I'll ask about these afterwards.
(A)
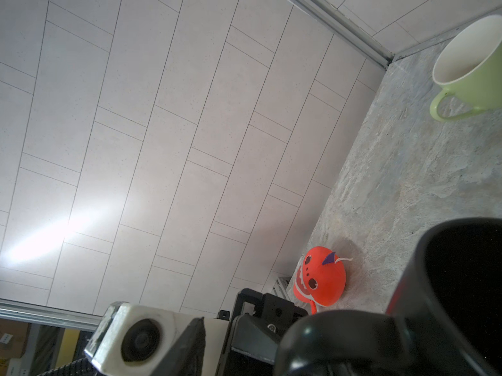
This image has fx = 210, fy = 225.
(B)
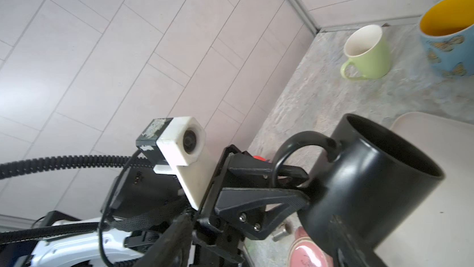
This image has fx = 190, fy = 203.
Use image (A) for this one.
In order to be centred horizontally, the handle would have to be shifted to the left.
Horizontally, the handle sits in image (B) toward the right.
